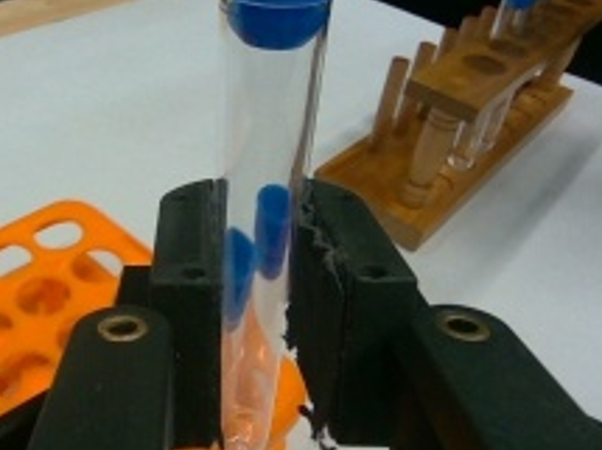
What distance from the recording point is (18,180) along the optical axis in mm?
303

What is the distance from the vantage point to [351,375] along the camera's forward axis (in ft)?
0.264

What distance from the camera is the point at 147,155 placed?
0.344 m

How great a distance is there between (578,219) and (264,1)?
35.9 cm

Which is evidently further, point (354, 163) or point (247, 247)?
point (354, 163)

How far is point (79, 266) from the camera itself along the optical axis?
0.694ft

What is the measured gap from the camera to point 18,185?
30.1 cm

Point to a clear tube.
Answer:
(267, 157)

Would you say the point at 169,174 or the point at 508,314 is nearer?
the point at 508,314

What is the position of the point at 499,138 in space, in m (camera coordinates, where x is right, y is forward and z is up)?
(0.123, 0.409, 0.055)

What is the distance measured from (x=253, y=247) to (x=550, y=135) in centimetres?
42.0

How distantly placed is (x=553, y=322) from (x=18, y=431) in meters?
0.289

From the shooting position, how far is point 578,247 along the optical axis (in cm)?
36.3

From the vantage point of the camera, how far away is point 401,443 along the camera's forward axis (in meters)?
0.079

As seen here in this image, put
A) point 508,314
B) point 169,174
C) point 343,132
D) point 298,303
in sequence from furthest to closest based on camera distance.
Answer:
1. point 343,132
2. point 169,174
3. point 508,314
4. point 298,303

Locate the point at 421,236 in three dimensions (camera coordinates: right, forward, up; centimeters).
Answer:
(5.9, 32.2, -0.5)

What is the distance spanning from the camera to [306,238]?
8.9cm
